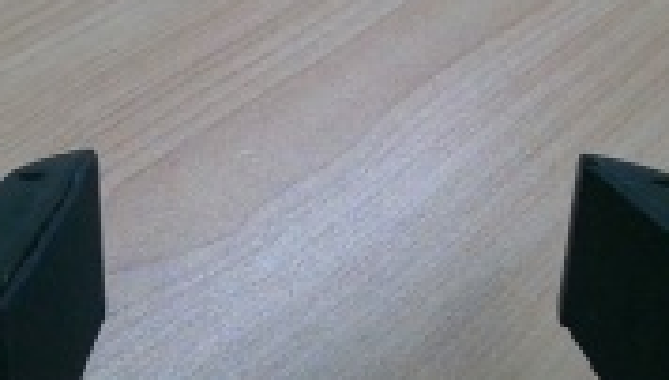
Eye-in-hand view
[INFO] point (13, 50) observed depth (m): 0.170
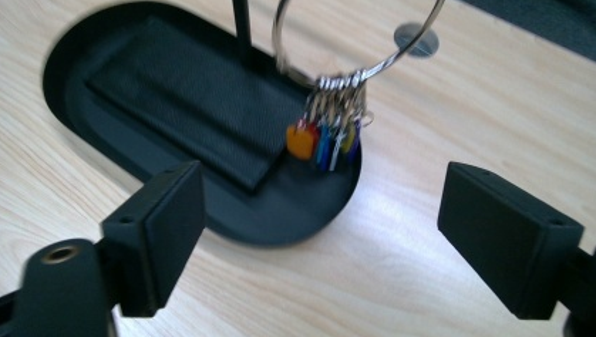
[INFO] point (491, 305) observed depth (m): 0.242
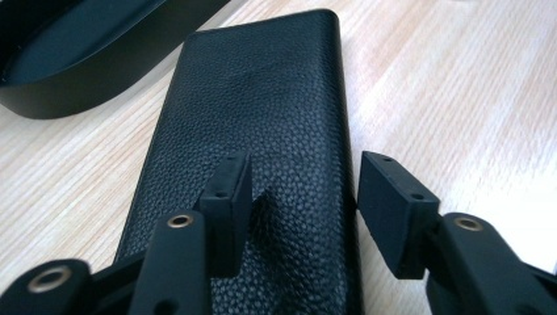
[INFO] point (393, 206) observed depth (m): 0.074
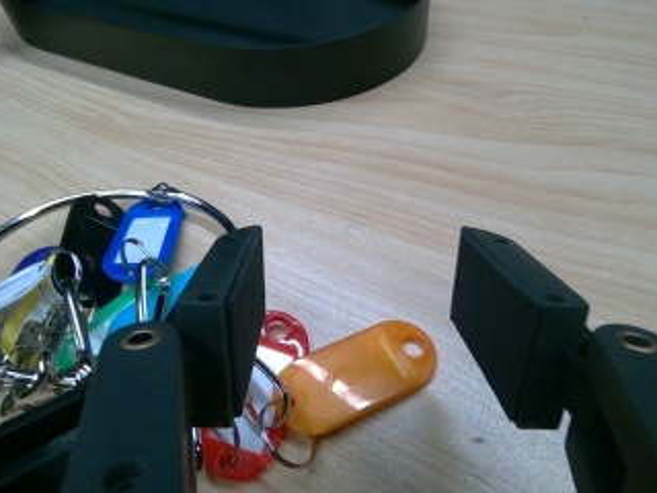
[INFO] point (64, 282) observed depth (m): 0.128
